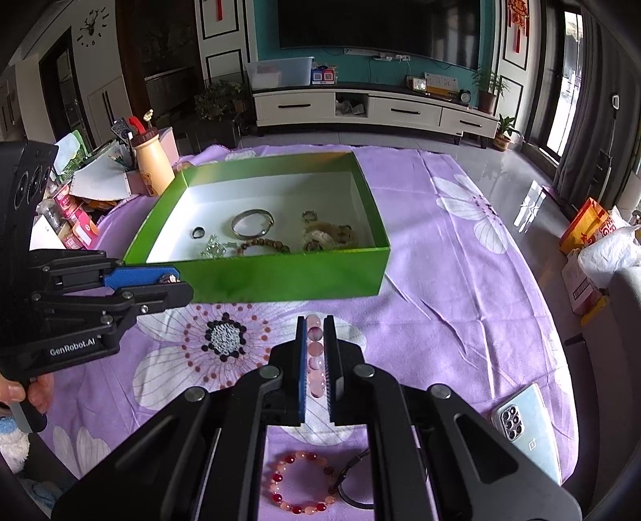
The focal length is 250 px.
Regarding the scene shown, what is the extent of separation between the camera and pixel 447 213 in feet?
1.16

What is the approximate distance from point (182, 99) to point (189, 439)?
401.8cm

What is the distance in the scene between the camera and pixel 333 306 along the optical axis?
0.25m

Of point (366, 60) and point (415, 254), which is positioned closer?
point (415, 254)

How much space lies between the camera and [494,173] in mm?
1419

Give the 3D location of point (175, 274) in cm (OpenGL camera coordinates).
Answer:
(-10.6, -1.0, -16.4)

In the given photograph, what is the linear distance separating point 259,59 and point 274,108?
54.0 cm

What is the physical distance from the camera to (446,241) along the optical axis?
0.31m

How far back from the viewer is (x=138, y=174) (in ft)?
1.32

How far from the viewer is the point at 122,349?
211mm

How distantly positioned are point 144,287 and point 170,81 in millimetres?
3735

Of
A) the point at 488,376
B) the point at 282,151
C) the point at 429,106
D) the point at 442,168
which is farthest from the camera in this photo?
the point at 429,106

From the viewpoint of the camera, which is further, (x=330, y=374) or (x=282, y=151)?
(x=282, y=151)

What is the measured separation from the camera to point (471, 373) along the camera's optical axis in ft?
0.62

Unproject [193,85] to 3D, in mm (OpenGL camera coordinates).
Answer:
(-1888, 2687, -2709)

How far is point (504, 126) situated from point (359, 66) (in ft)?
4.85

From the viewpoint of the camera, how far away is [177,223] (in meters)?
0.33
